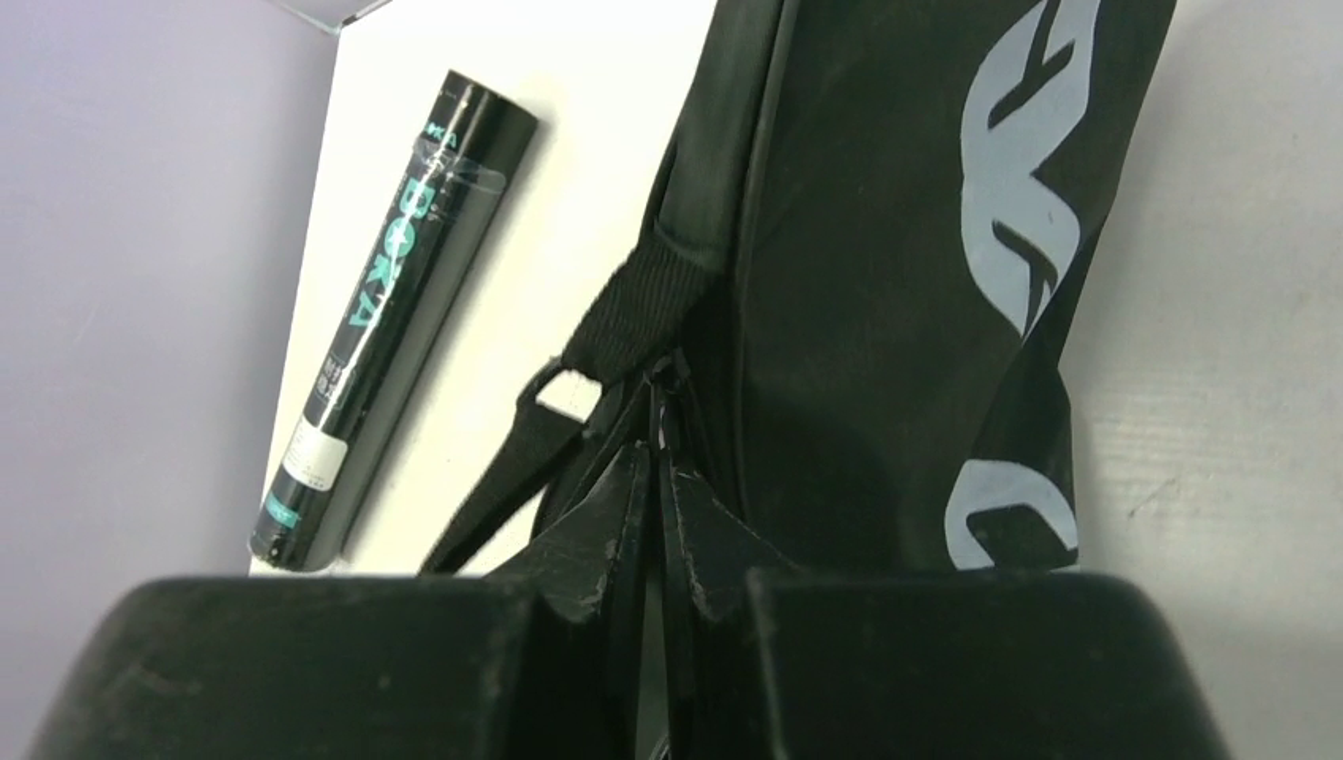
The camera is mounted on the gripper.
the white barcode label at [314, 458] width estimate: 4 centimeters
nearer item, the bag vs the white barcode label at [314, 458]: The bag
